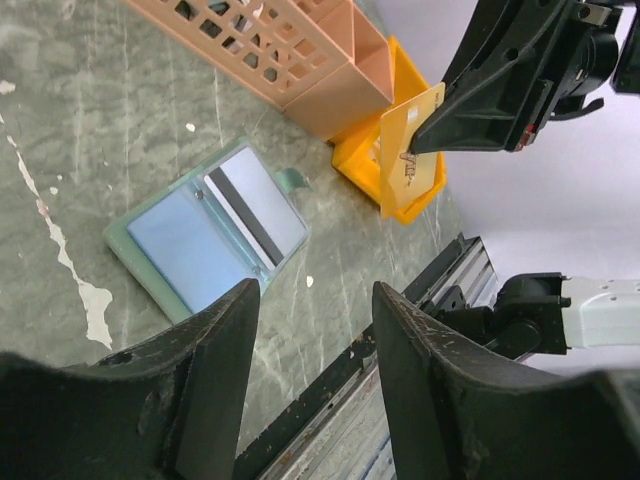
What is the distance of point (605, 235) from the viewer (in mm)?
615

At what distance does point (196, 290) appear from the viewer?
0.253 meters

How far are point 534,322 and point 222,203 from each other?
32.5cm

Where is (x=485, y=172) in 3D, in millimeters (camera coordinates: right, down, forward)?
(293, -123, 686)

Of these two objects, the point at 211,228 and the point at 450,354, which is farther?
the point at 211,228

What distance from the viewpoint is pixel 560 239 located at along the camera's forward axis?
0.654 meters

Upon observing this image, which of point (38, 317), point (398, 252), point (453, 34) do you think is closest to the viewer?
point (38, 317)

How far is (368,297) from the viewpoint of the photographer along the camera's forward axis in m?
0.410

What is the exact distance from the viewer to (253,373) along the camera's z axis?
279mm

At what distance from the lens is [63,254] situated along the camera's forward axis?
20.9 cm

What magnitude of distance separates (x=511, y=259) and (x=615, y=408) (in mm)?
753

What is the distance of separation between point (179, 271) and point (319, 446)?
0.585ft

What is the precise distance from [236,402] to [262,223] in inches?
7.79

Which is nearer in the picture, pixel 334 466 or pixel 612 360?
pixel 334 466

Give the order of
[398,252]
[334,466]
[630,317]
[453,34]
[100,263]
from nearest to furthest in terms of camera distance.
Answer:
1. [100,263]
2. [334,466]
3. [630,317]
4. [398,252]
5. [453,34]

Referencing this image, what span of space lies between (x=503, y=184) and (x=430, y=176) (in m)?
0.458

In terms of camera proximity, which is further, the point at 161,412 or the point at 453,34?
the point at 453,34

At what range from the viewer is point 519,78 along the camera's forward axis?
0.833 feet

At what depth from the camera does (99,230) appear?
0.227 metres

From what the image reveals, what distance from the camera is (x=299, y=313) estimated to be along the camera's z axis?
0.330m

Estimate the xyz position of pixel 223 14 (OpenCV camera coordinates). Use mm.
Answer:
(-72, -173, 294)

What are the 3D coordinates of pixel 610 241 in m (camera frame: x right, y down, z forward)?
(0.462, -0.002, 0.614)

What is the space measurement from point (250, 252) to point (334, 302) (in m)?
0.112
